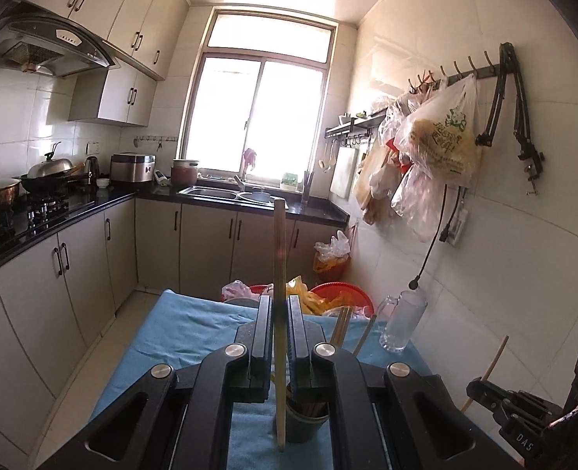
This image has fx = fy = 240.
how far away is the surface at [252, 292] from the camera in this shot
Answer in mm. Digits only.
1001
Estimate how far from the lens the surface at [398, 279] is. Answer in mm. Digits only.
892
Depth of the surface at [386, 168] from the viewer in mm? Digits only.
962
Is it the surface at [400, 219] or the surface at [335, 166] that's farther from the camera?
surface at [335, 166]
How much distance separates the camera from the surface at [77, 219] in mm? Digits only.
780
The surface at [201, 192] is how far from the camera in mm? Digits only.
1614
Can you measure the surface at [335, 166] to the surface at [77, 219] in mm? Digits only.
1728
